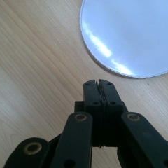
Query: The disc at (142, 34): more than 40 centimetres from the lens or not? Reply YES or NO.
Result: NO
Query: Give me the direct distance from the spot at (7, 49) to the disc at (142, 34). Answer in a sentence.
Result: The distance separating the spot at (7, 49) and the disc at (142, 34) is roughly 20.5 centimetres.
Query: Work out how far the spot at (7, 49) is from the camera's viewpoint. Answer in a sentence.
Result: The distance from the camera to the spot at (7, 49) is 23.8 centimetres.
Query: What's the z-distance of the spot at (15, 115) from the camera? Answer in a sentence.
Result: The spot at (15, 115) has a depth from the camera of 23.3 centimetres.
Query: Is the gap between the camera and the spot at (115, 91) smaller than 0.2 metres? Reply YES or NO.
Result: YES
